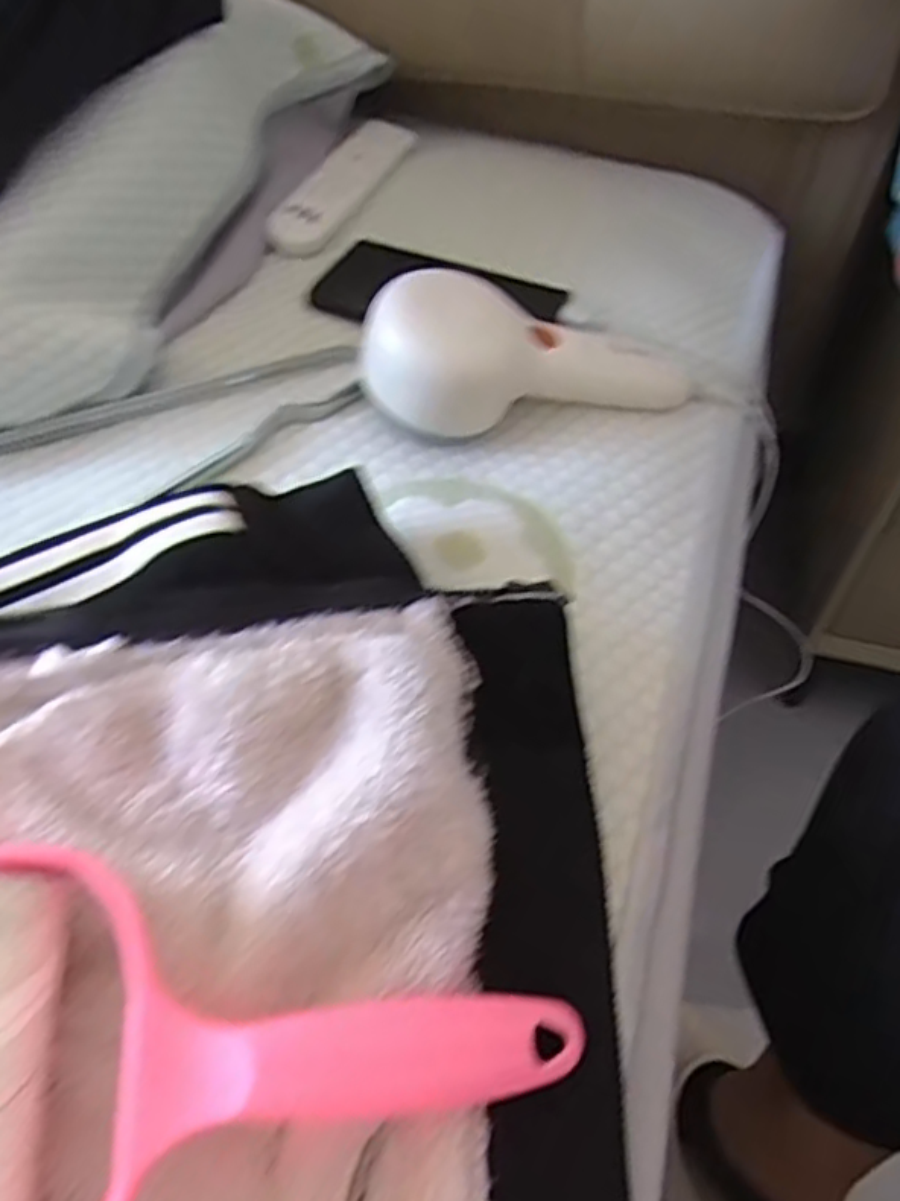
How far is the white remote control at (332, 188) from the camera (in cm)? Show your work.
Edge pixels: (395, 125), (277, 252)
True span across the line of sight ≈ 12.0 cm
Apparent span = √((395 - 277)² + (252 - 125)²) = 173 px
Focal length ≈ 860 px
Distance from the camera = focal length · true span / apparent span = 860 · 12.0 / 173 = 59.7 cm
